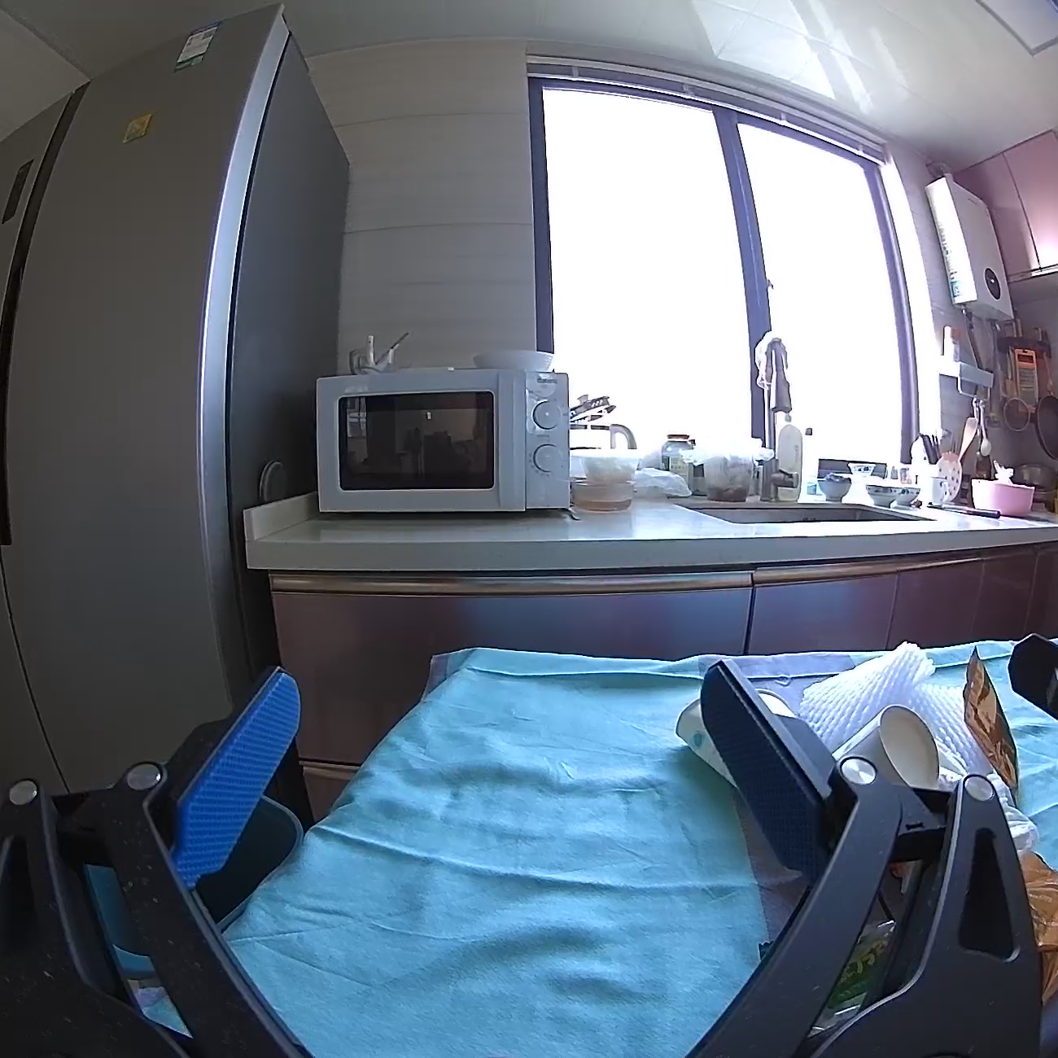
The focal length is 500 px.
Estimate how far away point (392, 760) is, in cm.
30.9
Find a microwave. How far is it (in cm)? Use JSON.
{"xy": [424, 439], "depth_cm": 86.0}
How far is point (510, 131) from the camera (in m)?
1.099
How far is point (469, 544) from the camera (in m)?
0.675
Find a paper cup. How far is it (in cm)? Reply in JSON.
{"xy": [899, 744], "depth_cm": 16.4}
